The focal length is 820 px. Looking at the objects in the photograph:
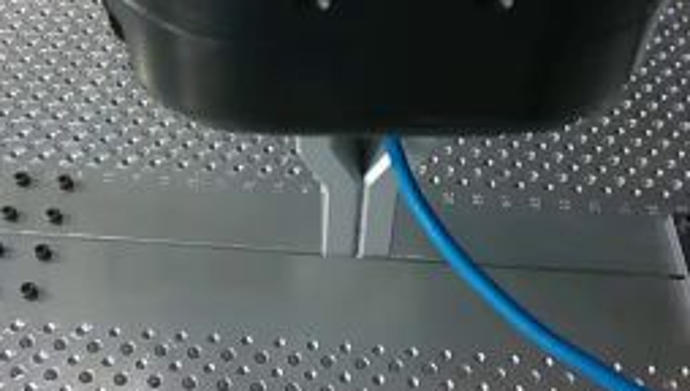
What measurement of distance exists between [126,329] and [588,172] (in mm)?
340

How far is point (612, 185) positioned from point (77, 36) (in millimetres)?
432

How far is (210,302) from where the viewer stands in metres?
0.511

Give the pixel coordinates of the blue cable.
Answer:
(528, 321)

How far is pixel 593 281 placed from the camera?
542mm

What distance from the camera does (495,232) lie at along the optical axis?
0.563m

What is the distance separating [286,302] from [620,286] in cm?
21.5

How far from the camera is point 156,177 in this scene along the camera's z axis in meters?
0.574

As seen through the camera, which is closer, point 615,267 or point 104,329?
point 104,329

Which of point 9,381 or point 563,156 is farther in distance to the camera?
point 563,156

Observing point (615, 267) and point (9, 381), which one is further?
point (615, 267)

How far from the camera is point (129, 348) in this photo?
0.488 meters

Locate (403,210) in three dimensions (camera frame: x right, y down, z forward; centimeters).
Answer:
(4.0, 1.0, 56.8)

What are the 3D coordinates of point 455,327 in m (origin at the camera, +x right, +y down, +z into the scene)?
(0.067, 0.081, 0.512)

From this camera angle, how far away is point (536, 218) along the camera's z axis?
573mm

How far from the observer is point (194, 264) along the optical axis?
0.528m

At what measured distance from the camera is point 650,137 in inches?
24.85

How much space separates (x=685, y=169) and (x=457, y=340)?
9.17 inches
